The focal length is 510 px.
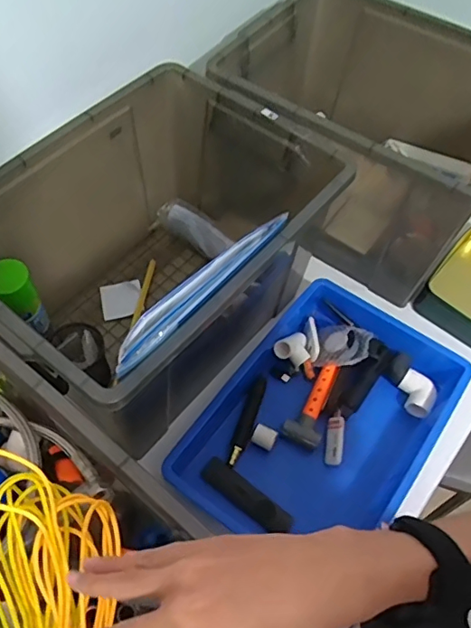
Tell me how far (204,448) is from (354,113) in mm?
812

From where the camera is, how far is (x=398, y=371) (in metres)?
0.859

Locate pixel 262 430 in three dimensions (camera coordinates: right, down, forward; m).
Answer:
(0.042, 0.183, 0.796)

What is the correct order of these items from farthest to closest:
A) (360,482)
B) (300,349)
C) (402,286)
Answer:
(402,286), (300,349), (360,482)

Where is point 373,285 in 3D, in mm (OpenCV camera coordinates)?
(256, -52, 976)

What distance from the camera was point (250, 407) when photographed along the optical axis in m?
0.816

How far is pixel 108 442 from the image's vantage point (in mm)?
484

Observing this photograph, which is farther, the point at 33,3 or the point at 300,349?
the point at 33,3

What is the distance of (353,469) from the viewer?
0.788m

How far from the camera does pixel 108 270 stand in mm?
958

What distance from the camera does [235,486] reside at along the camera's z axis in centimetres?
75.3

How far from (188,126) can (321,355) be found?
0.459 m

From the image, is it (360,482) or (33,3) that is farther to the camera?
(33,3)

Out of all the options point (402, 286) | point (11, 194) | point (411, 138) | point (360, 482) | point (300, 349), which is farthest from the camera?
point (411, 138)

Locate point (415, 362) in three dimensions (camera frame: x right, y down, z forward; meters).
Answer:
(0.295, 0.082, 0.861)

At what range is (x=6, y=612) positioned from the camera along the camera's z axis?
406 millimetres

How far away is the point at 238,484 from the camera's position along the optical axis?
75.4 cm

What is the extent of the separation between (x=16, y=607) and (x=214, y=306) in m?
0.351

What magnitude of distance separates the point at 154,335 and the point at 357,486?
433 mm

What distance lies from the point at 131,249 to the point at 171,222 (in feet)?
0.307

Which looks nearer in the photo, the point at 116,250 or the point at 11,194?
the point at 11,194

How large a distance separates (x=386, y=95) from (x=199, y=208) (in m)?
0.450

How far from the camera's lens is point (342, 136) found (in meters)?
0.765
